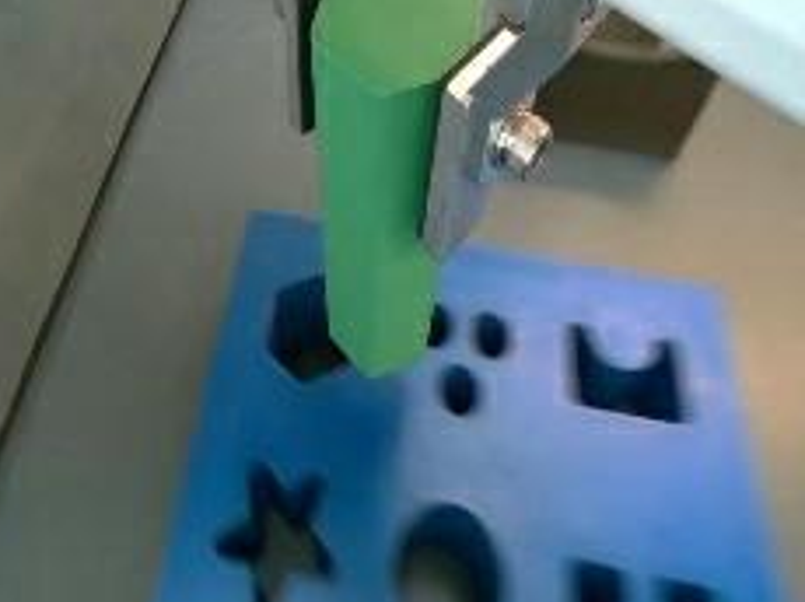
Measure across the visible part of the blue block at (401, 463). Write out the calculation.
True size ≈ 23.4 cm
Opposite edges: (190, 463), (750, 463)
Apparent size = 750 − 190 = 560 px
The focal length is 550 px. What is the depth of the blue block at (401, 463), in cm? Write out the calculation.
Depth = focal length × true size ÷ apparent size = 550 × 23.4 ÷ 560 = 23.0 cm
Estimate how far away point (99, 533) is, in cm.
26.1
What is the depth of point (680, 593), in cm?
21.0
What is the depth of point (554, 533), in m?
0.214
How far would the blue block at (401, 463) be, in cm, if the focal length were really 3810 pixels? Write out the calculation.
Depth = focal length × true size ÷ apparent size = 3810 × 23.4 ÷ 560 = 159.2 cm
